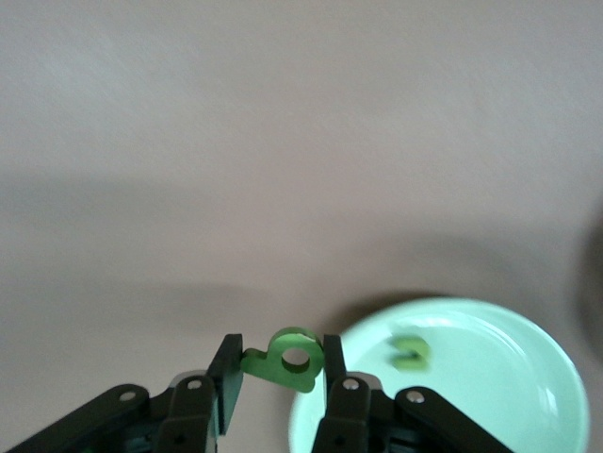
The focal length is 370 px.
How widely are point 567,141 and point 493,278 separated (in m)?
0.100

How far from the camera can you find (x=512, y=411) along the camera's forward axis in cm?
26.5

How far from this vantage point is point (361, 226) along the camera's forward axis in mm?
244

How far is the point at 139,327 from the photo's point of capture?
258 millimetres

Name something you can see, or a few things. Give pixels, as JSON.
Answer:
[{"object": "green letter", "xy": [287, 361]}]

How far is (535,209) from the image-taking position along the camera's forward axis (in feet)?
0.792

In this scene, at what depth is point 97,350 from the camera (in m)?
0.262

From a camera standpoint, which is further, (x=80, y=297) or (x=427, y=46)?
(x=80, y=297)

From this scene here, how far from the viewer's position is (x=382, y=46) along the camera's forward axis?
22.2 cm

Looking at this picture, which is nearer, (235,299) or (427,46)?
(427,46)

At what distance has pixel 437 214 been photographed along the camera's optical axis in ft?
0.795

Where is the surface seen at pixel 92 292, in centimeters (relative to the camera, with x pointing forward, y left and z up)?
(25.3, 14.8, -4.3)

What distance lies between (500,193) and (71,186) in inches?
11.15

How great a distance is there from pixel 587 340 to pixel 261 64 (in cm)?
29.5

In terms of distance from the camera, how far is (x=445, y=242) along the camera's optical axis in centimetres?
24.6

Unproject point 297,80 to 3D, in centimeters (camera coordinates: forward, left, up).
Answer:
(22.6, 0.5, 9.3)

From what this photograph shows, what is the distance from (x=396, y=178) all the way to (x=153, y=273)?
0.577 ft
